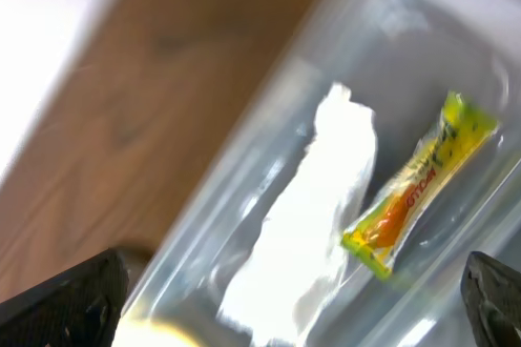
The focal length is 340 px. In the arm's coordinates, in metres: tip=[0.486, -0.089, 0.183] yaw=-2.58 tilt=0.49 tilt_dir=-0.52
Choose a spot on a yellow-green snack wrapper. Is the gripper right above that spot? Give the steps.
Yellow-green snack wrapper: at (375, 236)
Spot straight below the gripper: (346, 202)
Error right in the picture ≈ 0.022 m
Error up in the picture ≈ -0.022 m
Picture right, in the arm's axes = (cos(yaw), sin(yaw)) = (cos(-2.58), sin(-2.58)) = (-0.846, -0.533)
Picture up, in the arm's axes = (-sin(yaw), cos(yaw)) = (0.533, -0.846)
Move = error right * picture right + error up * picture up = 0.022 * (-0.846, -0.533) + (-0.022) * (0.533, -0.846) = (-0.030, 0.007) m
Goal = tip + move = (0.486, -0.089) + (-0.030, 0.007) = (0.456, -0.082) m
Length of the move = sqrt((-0.030)^2 + 0.007^2) = 0.031 m
Lined up (within 0.02 m)? 0.031 >= 0.02, so no
